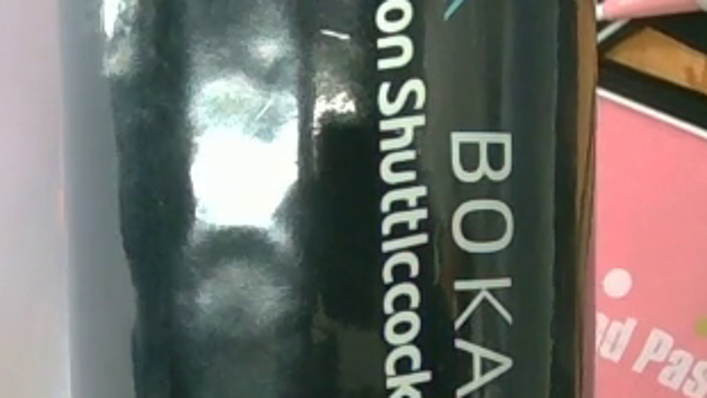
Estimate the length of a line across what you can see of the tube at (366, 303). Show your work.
Real size ~ 5.9 cm
Edge pixels: (71, 305), (591, 303)
Size in the image = sqrt((591 - 71)**2 + (305 - 303)**2) = 520 px
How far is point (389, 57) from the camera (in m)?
0.095
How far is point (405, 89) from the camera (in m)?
0.096
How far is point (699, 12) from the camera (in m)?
0.423
